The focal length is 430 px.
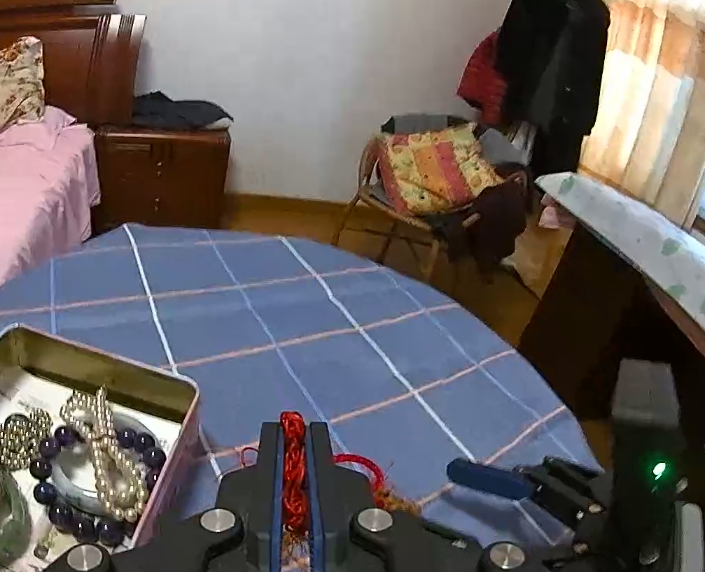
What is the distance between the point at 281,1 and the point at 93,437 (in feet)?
6.695

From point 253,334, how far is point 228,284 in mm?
79

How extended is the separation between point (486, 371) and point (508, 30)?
187.3 cm

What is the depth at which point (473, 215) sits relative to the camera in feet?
4.499

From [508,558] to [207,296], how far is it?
14.68 inches

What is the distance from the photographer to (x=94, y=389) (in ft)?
0.833

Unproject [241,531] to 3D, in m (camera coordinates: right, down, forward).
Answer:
(-0.020, 0.047, 0.071)

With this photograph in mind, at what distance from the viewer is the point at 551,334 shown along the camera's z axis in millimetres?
1320

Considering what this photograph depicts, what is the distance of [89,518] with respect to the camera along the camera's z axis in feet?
0.562

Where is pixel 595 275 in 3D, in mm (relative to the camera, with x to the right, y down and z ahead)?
(728, -45, 1142)

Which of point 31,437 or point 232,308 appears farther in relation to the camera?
point 232,308

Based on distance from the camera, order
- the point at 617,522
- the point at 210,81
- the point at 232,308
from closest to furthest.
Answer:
1. the point at 617,522
2. the point at 232,308
3. the point at 210,81

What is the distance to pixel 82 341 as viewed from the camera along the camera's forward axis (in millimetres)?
295

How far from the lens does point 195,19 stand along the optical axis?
5.130 ft

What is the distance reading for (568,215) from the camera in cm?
122.7

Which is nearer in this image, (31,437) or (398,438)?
(31,437)

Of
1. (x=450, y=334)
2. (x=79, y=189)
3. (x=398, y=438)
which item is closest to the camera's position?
(x=398, y=438)

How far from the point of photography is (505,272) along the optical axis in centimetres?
242.7

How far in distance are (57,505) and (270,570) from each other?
182 millimetres

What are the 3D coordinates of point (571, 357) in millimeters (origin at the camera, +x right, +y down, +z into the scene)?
(705, 209, 1236)

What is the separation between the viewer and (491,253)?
56.12 inches

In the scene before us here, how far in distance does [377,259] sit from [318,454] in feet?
6.225

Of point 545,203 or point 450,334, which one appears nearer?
point 450,334
